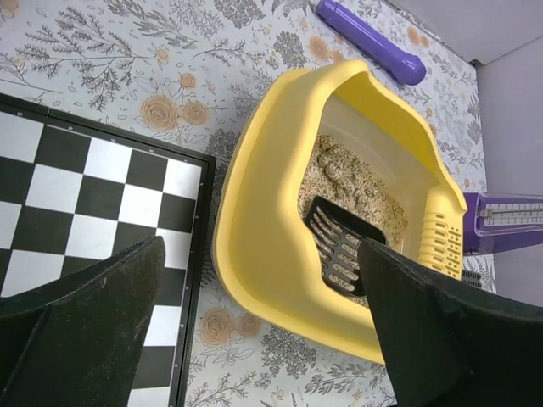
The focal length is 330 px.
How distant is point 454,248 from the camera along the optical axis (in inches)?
17.80

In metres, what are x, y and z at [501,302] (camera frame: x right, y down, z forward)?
(0.056, 0.023, 0.078)

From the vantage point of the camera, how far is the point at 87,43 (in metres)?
0.329

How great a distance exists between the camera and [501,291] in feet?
2.379

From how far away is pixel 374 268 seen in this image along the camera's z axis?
12.9 centimetres

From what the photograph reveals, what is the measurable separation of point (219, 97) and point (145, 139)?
4.71 inches

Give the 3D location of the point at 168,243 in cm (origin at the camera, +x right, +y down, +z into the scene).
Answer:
(-9.3, 3.6, 32.1)

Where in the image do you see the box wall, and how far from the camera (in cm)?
(255, 220), 26.9 cm

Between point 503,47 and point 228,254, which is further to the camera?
point 503,47

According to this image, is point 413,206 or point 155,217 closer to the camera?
point 155,217

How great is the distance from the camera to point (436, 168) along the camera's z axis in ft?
1.389

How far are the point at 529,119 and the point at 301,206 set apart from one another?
2.166 feet

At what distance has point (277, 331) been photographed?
0.394 metres

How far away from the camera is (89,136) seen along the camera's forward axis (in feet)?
0.977

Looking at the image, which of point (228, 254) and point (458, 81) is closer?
point (228, 254)

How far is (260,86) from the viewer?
1.438 feet

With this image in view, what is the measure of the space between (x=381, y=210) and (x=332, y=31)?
0.300 m

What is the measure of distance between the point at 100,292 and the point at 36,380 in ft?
0.089
